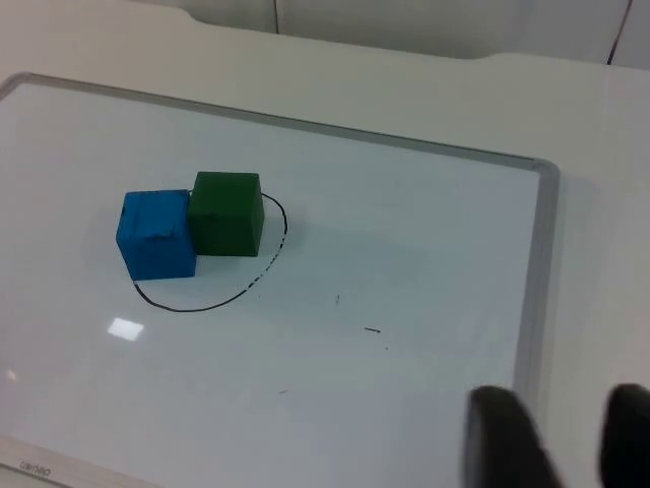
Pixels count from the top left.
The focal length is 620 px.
Comparing how far the spot at pixel x=518, y=103 and the spot at pixel x=67, y=425 are from the camera, the nearer is the spot at pixel x=67, y=425.
Checking the spot at pixel x=548, y=84 against the spot at pixel x=595, y=384, the one with less depth is the spot at pixel x=595, y=384.
From the viewpoint of this photo, the spot at pixel x=175, y=435 is 0.404 meters away.
The camera depth at the spot at pixel x=483, y=364 is 0.433 meters.
The z-distance from the camera to the spot at pixel x=251, y=349 is 0.446 meters.
Measured in 3D, the distance from the spot at pixel x=67, y=425 to the spot at pixel x=175, y=435 is 0.073 meters.
